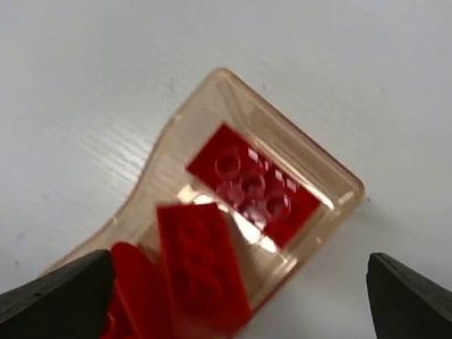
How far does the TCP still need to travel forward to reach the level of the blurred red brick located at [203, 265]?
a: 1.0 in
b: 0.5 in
a
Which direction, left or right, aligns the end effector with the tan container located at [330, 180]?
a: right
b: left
a
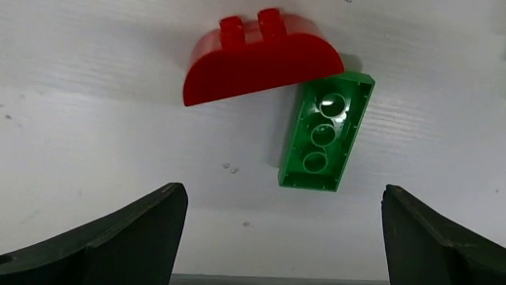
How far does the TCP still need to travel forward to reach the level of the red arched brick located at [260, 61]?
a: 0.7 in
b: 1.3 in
b
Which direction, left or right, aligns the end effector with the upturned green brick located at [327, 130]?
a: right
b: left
a
